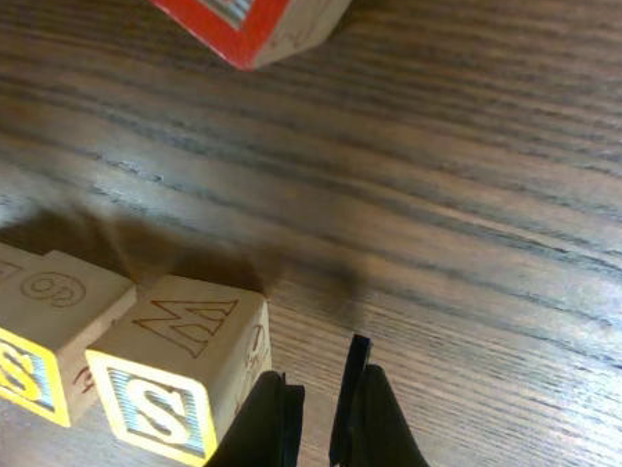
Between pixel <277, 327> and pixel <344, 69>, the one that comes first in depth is pixel <344, 69>.
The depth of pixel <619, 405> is 4in.
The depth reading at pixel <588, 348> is 4in.
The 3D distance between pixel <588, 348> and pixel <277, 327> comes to 3in.
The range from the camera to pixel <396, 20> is 3in.
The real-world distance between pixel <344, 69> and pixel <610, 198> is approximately 2in.
